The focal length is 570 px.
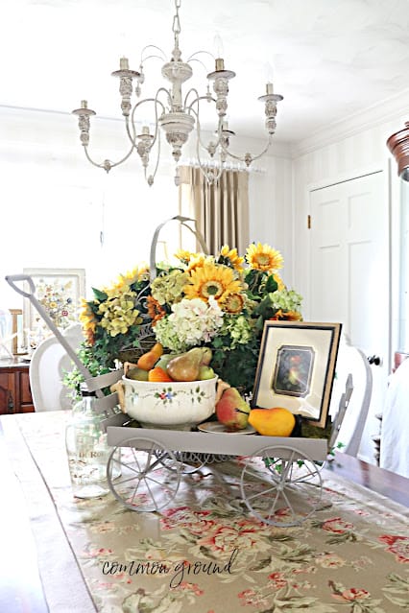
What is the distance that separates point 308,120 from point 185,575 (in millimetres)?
3874

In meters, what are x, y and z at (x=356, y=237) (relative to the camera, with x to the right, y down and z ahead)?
(1.11, -0.50, 4.17)

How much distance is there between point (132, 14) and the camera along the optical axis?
2.59m

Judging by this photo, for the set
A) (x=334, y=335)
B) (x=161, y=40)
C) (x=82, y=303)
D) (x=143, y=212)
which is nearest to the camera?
(x=334, y=335)

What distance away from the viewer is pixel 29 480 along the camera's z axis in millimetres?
1275

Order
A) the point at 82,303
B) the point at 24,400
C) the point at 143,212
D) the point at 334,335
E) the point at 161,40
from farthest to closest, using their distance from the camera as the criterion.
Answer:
1. the point at 143,212
2. the point at 24,400
3. the point at 161,40
4. the point at 82,303
5. the point at 334,335

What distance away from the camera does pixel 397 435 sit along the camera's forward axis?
5.75 feet

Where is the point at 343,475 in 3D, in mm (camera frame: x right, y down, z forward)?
(315, 383, 1301)

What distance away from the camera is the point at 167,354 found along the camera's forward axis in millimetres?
1197

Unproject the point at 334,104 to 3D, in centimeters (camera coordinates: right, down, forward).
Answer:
(87, -136, 384)

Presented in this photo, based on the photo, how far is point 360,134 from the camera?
411 centimetres

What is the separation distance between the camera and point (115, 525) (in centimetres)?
100

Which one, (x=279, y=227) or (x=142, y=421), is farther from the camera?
(x=279, y=227)

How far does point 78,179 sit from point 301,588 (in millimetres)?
3834

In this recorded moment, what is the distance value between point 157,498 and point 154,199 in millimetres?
3555

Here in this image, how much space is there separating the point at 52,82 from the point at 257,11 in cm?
143

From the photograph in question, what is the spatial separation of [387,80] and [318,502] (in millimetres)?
3064

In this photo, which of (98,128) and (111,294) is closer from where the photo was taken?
(111,294)

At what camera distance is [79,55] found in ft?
9.91

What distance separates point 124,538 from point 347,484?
52 cm

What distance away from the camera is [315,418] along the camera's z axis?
1.06 metres

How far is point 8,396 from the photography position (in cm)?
367

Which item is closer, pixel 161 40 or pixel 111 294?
pixel 111 294
